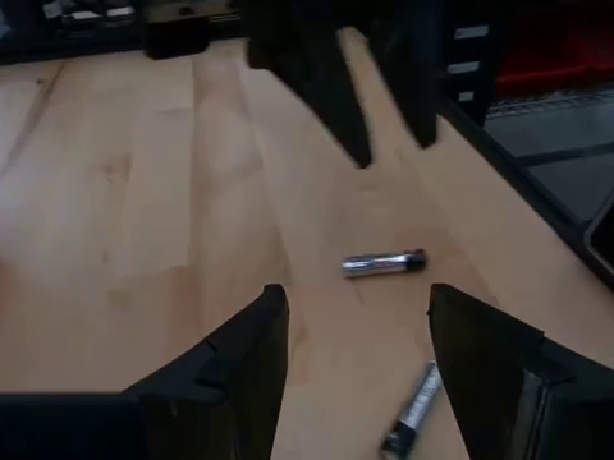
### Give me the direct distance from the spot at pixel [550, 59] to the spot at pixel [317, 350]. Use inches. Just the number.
71.3

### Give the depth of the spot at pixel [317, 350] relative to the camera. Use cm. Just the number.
18.2

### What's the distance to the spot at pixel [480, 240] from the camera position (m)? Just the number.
0.228

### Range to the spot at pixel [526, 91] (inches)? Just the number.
61.4

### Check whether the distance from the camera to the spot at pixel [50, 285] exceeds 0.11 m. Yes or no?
Yes.

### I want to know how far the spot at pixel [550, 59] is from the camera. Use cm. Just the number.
156.5

